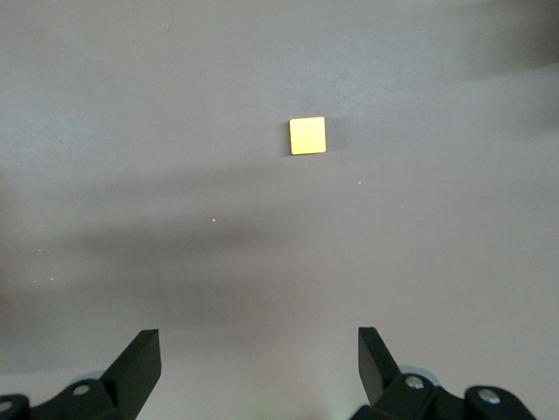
Seen from the wrist camera, the yellow block is offset from the fingertips by 2.0 in to the right.
Counting only the direction the gripper points, the yellow block is ahead of the jaw tips by 13.2 in.
